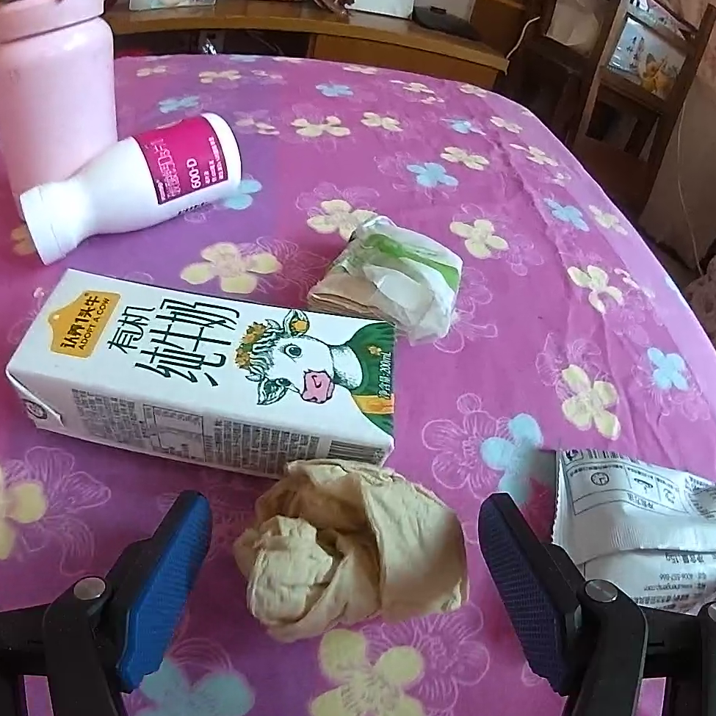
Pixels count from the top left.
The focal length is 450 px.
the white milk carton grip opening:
2.0 inches
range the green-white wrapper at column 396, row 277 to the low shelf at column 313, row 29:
45.1 inches
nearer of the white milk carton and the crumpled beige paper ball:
the crumpled beige paper ball
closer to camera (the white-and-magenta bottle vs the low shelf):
the white-and-magenta bottle
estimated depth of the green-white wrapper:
6.3 inches
